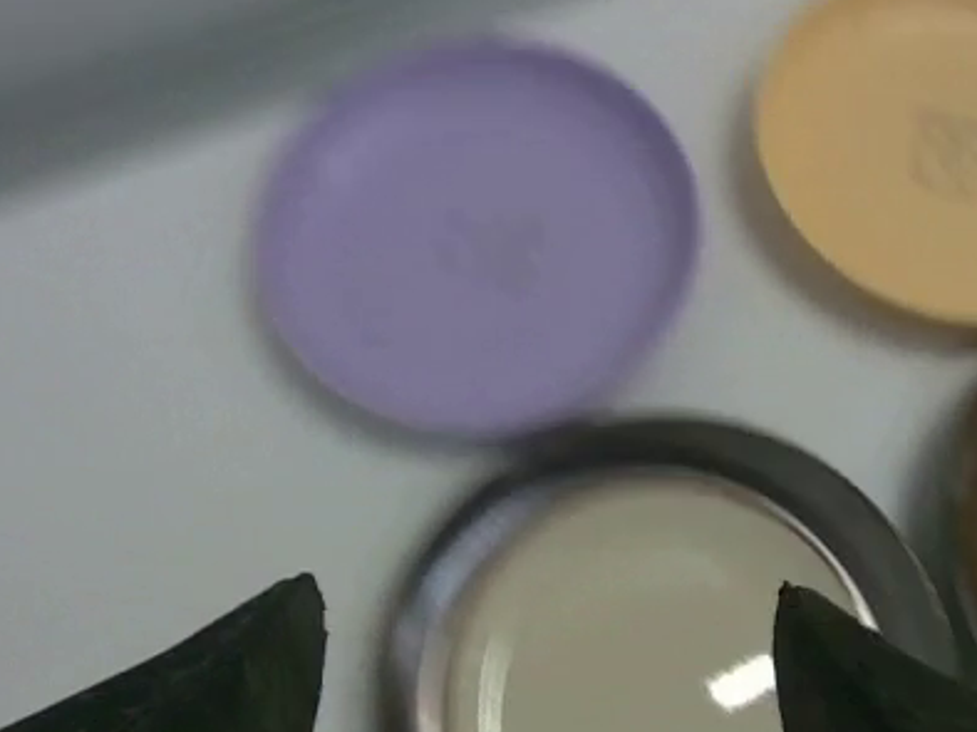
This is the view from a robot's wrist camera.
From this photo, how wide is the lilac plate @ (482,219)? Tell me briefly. About 19.3 centimeters.
